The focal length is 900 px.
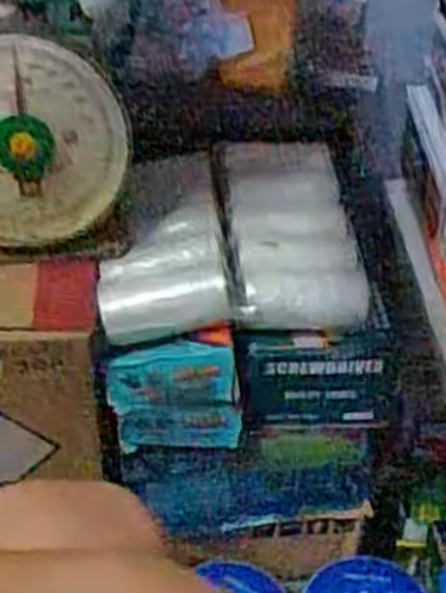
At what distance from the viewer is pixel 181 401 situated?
0.658m

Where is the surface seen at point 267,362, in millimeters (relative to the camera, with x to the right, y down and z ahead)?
(32, 48, 656)

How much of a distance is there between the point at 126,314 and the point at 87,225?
7.1 centimetres

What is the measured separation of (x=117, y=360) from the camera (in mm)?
652

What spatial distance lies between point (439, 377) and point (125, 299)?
0.240 meters

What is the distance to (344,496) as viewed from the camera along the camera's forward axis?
0.742m

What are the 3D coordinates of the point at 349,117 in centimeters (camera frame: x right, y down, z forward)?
(11.4, -15.6, 83.4)

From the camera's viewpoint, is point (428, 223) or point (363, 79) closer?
point (428, 223)

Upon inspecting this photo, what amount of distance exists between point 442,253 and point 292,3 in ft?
0.879

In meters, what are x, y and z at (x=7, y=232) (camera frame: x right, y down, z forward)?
(-0.149, -0.042, 0.665)

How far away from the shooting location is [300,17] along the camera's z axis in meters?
0.840

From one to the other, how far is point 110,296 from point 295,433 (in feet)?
0.591

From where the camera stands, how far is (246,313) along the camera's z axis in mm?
643

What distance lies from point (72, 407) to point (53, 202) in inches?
5.60

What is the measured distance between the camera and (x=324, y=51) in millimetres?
826

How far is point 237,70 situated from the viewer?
2.756 feet

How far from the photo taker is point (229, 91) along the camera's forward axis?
0.850 meters

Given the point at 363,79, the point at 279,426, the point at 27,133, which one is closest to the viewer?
the point at 27,133

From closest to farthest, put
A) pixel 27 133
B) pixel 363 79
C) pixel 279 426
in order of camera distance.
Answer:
pixel 27 133 → pixel 279 426 → pixel 363 79

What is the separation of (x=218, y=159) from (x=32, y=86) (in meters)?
0.206

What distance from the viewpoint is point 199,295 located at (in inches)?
25.51
